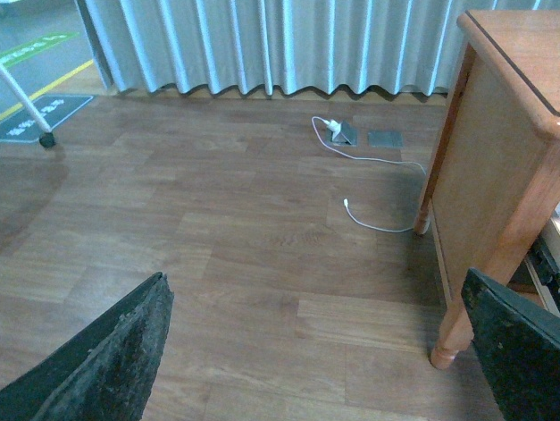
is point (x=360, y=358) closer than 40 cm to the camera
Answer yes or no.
No.
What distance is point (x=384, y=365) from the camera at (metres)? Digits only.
0.684
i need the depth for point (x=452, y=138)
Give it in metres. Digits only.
0.713
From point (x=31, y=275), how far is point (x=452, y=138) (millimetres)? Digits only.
1049
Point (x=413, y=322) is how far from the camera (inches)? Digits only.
29.7
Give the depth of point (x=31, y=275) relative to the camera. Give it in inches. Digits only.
35.5
